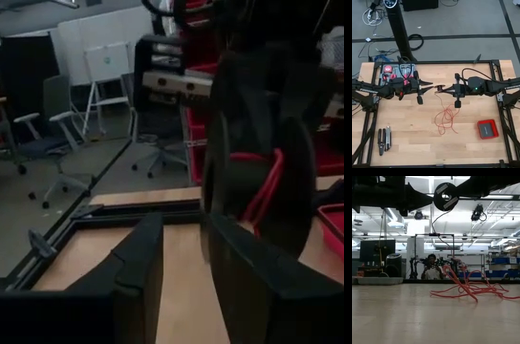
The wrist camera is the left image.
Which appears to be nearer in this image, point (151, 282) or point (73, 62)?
point (151, 282)

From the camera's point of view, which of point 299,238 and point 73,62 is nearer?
point 299,238

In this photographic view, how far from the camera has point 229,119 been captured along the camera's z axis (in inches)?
7.41

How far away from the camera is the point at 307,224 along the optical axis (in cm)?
13.3

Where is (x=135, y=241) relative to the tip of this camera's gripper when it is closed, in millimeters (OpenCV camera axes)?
(-16, -2, -29)

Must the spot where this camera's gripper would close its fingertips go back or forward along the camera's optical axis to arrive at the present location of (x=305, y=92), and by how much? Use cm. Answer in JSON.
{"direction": "forward", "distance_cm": 7.6}

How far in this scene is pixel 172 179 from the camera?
2.946 m

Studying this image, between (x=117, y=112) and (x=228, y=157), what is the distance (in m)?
5.002

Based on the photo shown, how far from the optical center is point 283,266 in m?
0.068

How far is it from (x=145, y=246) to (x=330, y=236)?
1.531 ft

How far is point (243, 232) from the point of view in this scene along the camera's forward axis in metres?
0.088

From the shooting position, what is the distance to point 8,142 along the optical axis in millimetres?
3560

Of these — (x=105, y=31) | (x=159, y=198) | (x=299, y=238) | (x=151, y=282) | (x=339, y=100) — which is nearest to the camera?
(x=151, y=282)

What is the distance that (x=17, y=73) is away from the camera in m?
3.638

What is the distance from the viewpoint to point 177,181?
2876 millimetres

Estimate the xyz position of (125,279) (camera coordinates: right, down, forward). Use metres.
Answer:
(-0.009, 0.022, 0.062)

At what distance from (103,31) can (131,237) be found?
4.956 meters

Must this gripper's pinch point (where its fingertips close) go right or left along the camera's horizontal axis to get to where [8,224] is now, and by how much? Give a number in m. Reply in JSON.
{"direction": "left", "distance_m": 1.387}

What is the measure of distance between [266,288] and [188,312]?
37.4cm

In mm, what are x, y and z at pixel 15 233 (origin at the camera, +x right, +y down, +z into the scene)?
(-1228, 484, 2367)

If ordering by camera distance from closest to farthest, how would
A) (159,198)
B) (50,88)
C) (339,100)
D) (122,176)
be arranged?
1. (339,100)
2. (159,198)
3. (50,88)
4. (122,176)

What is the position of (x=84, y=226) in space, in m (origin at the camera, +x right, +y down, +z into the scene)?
(-0.188, 0.115, 0.653)

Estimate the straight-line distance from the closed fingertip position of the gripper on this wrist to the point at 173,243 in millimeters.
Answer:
463

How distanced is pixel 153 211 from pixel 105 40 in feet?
14.563

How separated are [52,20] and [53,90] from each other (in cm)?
254.9

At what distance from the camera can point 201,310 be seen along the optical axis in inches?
15.81

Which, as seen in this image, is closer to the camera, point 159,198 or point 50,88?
point 159,198
